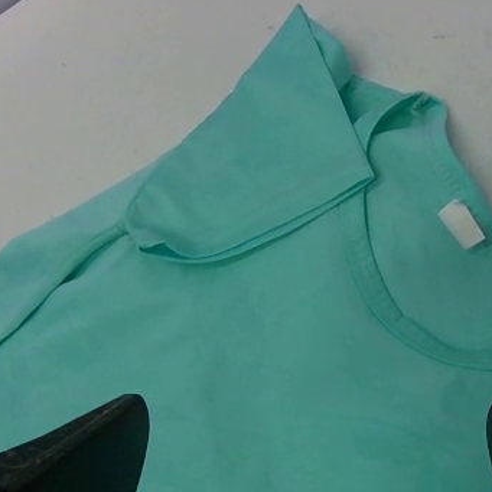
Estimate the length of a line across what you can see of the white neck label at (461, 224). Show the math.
Actual size ~ 2.8 cm
Opposite edges: (447, 203), (475, 245)
Size in pixels = sqrt((475 - 447)**2 + (245 - 203)**2) = 50 px
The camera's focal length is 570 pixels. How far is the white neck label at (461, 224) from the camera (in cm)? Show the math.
Depth = focal length * actual size / size in pixels = 570 * 2.8 / 50 = 31.9 cm
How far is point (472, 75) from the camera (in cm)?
33.7
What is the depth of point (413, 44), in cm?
35.4
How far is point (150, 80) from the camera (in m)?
0.418
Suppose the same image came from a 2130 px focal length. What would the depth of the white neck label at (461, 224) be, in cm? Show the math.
Depth = focal length * actual size / size in pixels = 2130 * 2.8 / 50 = 119.3 cm
